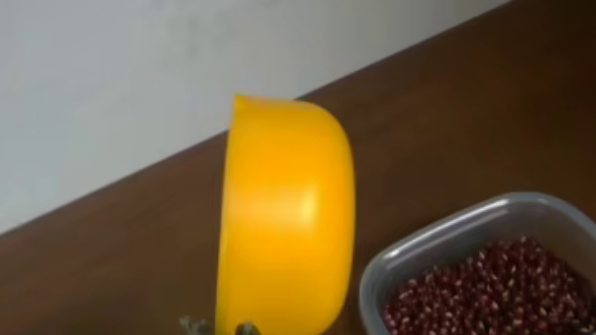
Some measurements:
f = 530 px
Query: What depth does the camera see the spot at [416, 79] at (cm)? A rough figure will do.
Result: 62
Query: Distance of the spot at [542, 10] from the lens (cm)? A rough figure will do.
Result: 65
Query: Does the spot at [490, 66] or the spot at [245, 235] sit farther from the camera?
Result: spot at [490, 66]
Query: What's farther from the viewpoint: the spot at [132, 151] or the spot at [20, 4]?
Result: spot at [132, 151]
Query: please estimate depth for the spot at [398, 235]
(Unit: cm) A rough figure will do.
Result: 49
